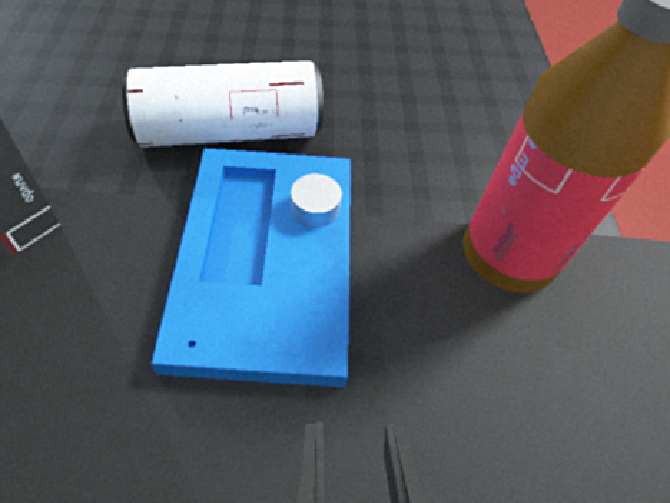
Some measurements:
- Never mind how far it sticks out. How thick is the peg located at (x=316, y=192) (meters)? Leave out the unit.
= 0.031
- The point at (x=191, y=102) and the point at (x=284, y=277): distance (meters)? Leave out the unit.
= 0.136
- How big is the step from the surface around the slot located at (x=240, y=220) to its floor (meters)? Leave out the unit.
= 0.009
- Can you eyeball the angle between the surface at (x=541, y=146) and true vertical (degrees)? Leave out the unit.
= 1
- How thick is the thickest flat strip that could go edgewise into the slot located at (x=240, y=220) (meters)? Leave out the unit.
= 0.036
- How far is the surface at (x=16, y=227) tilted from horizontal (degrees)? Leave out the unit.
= 90
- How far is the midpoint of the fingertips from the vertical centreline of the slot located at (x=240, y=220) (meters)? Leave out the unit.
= 0.170
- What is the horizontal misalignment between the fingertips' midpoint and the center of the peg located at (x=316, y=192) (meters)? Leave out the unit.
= 0.174
